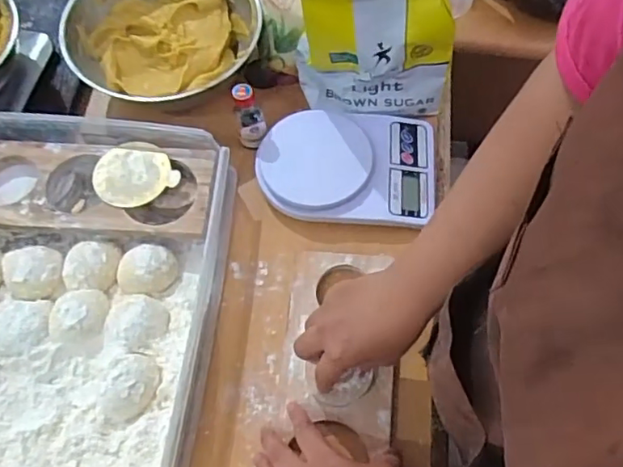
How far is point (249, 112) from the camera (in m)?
0.618
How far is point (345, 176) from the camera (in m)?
0.620
